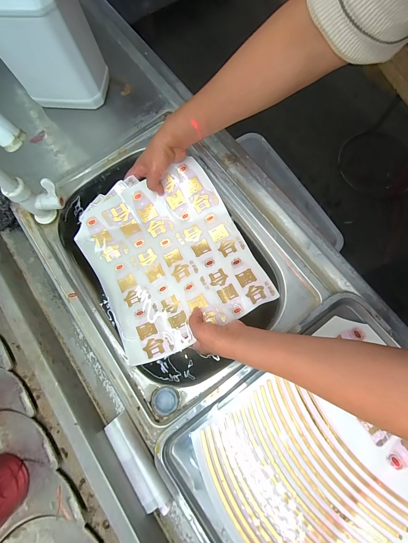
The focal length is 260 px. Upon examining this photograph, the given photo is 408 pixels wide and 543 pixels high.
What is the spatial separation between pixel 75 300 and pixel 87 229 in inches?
5.34

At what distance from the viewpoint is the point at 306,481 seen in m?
0.345

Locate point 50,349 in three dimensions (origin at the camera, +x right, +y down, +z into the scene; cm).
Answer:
(-23.9, 12.3, 39.8)

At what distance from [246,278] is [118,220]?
0.260 m

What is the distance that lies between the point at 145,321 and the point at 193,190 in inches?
9.94

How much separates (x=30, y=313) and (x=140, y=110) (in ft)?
1.438

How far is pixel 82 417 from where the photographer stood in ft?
1.218

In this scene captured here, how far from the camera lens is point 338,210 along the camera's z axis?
122.4 cm

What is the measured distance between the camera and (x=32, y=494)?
13.41 inches

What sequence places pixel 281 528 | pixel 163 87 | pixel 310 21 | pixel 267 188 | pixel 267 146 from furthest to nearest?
pixel 267 146 > pixel 163 87 > pixel 267 188 > pixel 281 528 > pixel 310 21

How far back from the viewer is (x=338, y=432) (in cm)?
36.0

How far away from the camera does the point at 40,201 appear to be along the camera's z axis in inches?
16.60

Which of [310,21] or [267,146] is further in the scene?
[267,146]

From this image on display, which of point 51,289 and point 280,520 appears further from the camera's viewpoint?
point 51,289

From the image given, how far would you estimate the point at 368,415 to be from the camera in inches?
9.07

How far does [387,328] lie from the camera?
374mm

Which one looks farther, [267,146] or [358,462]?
[267,146]

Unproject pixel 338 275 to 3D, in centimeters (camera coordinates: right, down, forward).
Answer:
(21.6, 0.6, 41.1)

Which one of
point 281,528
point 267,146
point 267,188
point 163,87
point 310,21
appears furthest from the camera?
point 267,146

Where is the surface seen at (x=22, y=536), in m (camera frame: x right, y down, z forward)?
(-0.236, 0.346, 0.332)

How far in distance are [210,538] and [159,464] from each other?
0.113 m

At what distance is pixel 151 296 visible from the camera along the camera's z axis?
45.7cm

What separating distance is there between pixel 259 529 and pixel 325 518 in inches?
3.48
